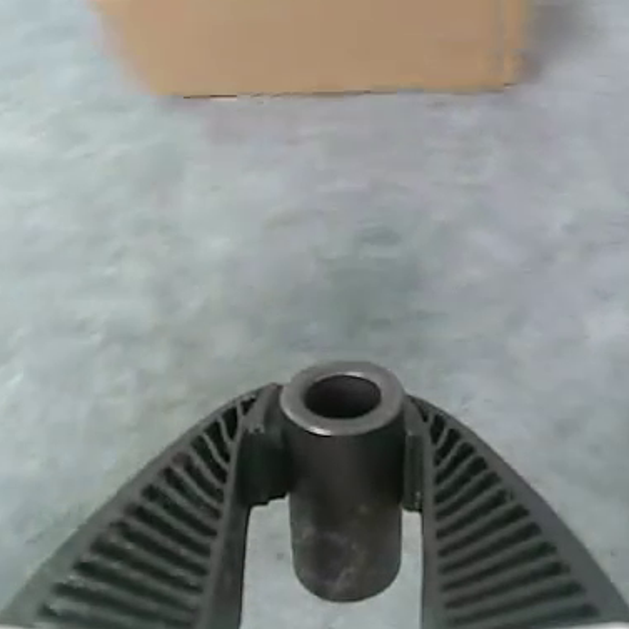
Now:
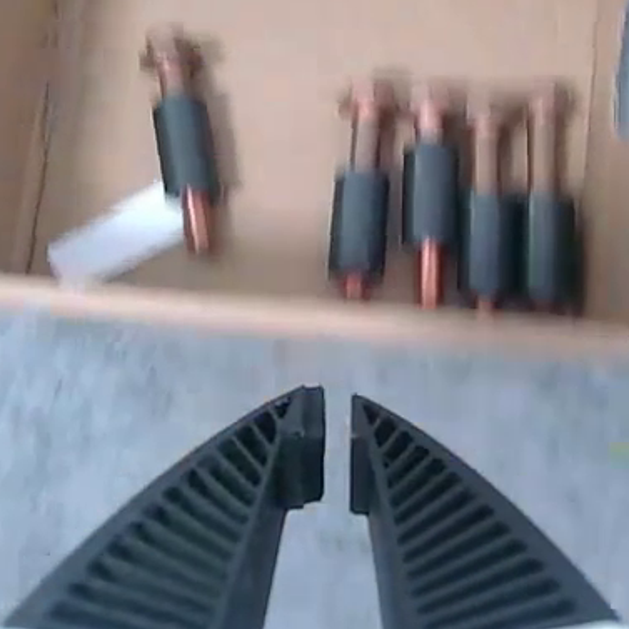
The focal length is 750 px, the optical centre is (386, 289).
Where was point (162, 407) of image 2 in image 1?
[249, 137]
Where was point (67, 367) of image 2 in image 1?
[188, 122]
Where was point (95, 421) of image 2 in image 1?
[204, 148]
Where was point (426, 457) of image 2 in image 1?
on the gripper
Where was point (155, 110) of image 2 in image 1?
out of view
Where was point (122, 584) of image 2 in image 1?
on the gripper
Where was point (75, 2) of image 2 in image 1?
out of view
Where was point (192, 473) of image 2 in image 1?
on the gripper
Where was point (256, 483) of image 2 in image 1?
on the gripper
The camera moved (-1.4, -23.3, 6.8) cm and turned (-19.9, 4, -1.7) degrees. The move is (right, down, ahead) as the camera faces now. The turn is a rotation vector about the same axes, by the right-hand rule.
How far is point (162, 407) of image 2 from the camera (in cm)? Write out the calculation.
Match in image 1: (249, 137)
Lens distortion: small
With the camera's turn undone = (249, 137) rotated by (19.9, -4, 1.7) degrees = (178, -180)
Parallax in y = -180 - 407 = -587 px
Pixels from centre = -180 - 289 = -469 px
Depth = (focal length * move down - pixels from centre * move ahead) / parallax = (750 * (-23.3) - (-469) * 6.8) / (-587) = (-17475 - (-3189.2)) / (-587) = -14285.8 / (-587) = 24.3 cm
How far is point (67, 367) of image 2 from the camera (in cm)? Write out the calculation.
Match in image 1: (188, 122)
Lens distortion: small
With the camera's turn undone = (188, 122) rotated by (19.9, -4, 1.7) degrees = (104, -205)
Parallax in y = -205 - 367 = -572 px
Pixels from centre = -205 - 289 = -494 px
Depth = (focal length * move down - pixels from centre * move ahead) / parallax = (750 * (-23.3) - (-494) * 6.8) / (-572) = (-17475 - (-3359.2)) / (-572) = -14115.8 / (-572) = 24.7 cm
